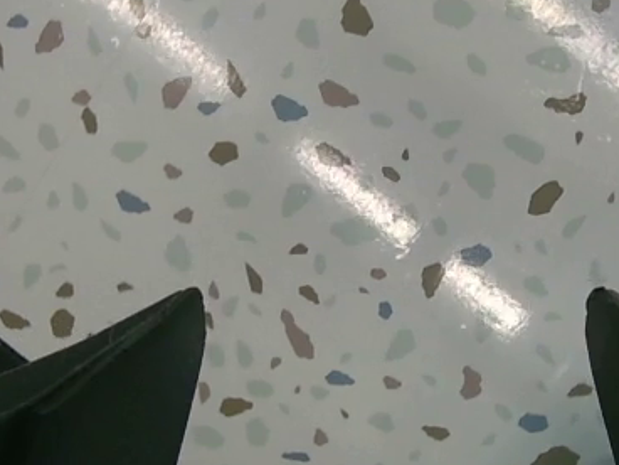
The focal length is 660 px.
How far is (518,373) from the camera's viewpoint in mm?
344

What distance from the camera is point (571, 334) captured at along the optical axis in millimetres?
332

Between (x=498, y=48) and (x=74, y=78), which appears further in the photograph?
(x=74, y=78)

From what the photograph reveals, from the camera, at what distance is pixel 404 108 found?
12.75 inches

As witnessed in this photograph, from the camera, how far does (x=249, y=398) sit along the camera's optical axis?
0.388 meters

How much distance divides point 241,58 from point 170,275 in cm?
12.6

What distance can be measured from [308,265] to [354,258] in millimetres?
25

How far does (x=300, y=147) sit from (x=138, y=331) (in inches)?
9.18

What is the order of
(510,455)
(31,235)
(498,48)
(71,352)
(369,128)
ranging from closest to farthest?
(71,352) < (498,48) < (369,128) < (510,455) < (31,235)

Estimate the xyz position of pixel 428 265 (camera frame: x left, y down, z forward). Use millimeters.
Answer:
(-62, 17, 341)

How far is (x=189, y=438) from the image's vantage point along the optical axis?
1.326ft

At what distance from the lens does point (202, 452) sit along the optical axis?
1.328 feet

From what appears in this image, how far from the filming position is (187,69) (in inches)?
13.65

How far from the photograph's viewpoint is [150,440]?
0.121m

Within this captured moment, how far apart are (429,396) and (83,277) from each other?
0.675 feet

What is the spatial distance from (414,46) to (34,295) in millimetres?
259

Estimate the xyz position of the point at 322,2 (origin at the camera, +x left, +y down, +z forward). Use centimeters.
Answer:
(-0.6, -11.1, 32.1)

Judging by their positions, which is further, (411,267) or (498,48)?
(411,267)

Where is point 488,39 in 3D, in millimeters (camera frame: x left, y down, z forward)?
(-85, -92, 305)

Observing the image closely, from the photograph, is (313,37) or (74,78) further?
(74,78)

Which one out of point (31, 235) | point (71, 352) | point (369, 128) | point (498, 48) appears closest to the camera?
point (71, 352)

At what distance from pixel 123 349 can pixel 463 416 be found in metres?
0.285

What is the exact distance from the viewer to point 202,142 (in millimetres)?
355
